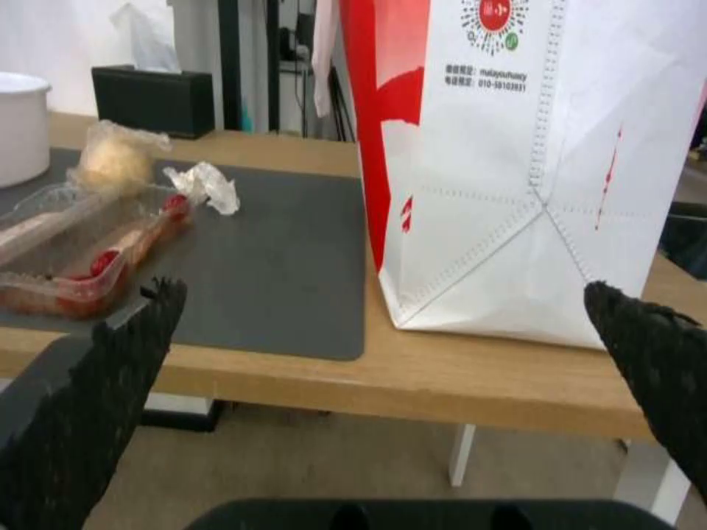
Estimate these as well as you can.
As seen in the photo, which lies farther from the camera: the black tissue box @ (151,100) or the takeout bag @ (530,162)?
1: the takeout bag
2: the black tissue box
2: the black tissue box
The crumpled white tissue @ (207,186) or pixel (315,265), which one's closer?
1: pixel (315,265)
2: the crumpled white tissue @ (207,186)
1: pixel (315,265)
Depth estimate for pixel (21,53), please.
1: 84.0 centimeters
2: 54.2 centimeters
1: 84.0 centimeters
